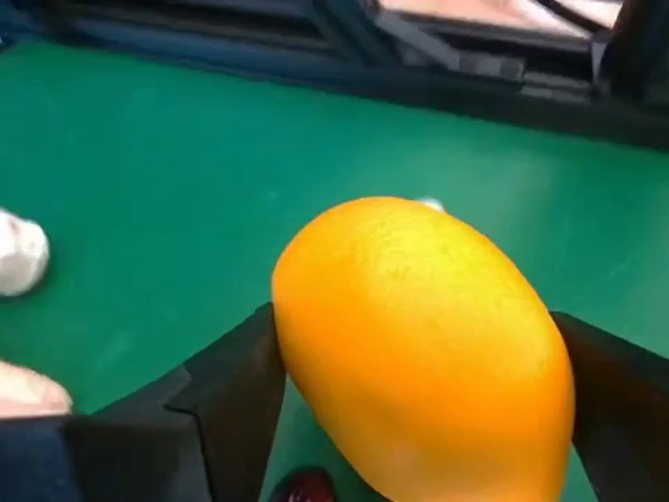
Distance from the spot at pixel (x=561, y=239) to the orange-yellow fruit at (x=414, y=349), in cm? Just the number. 11.5
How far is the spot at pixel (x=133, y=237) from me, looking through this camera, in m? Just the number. 0.176
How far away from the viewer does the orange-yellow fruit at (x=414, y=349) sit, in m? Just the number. 0.078
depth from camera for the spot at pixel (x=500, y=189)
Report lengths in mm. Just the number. 184
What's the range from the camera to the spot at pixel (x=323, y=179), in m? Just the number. 0.193
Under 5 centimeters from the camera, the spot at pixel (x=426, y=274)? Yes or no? no
